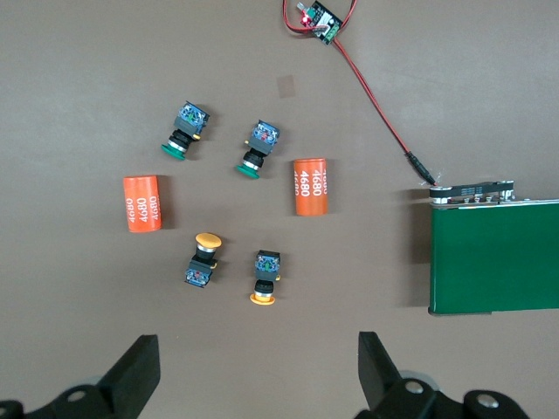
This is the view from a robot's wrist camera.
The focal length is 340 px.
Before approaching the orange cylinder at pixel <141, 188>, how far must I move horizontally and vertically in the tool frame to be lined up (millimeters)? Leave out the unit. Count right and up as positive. (-192, 70)
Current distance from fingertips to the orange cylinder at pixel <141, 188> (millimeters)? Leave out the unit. 385
